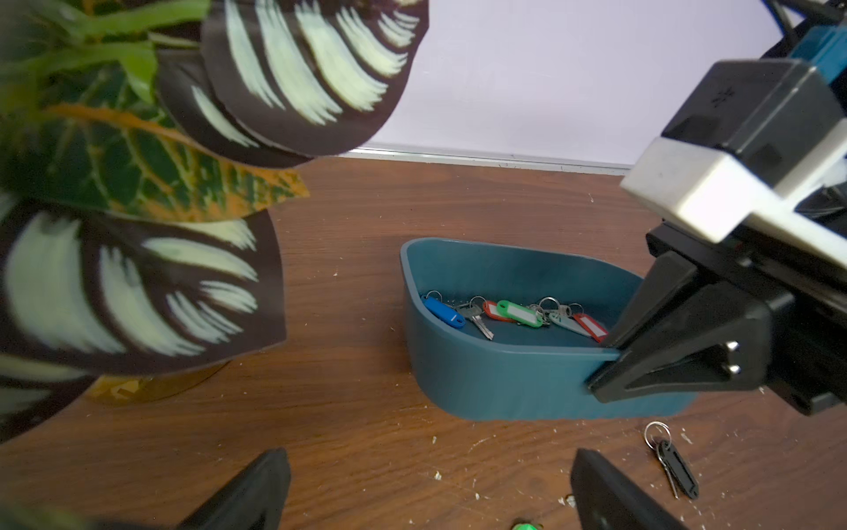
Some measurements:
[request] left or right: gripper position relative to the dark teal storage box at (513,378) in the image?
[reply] Left.
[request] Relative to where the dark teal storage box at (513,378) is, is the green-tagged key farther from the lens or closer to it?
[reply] Farther.
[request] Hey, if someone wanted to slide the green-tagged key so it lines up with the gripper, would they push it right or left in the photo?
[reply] Left.
